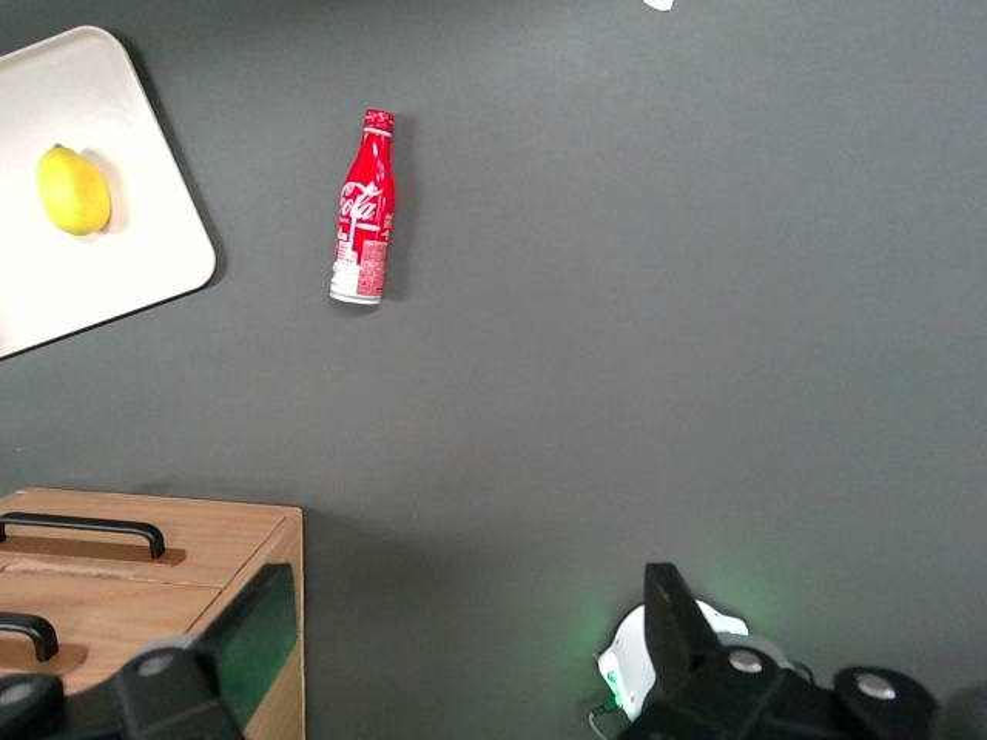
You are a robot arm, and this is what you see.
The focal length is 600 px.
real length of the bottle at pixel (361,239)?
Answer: 18.8 cm
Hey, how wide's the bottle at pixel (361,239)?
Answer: 5.2 cm
